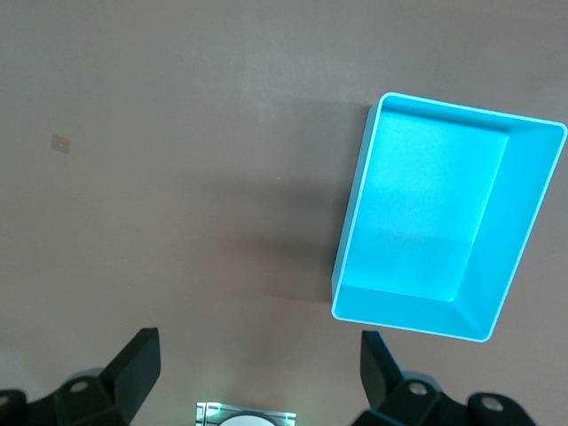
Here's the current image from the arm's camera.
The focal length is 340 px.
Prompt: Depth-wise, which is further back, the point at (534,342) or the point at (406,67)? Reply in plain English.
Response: I think the point at (534,342).

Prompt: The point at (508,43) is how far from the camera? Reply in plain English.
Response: Its depth is about 49.1 cm.

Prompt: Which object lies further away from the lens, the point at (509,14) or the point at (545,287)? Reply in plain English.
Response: It would be the point at (545,287).

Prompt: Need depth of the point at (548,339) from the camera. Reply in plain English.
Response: About 60.9 cm.

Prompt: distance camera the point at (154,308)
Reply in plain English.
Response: Close to 61.5 cm.

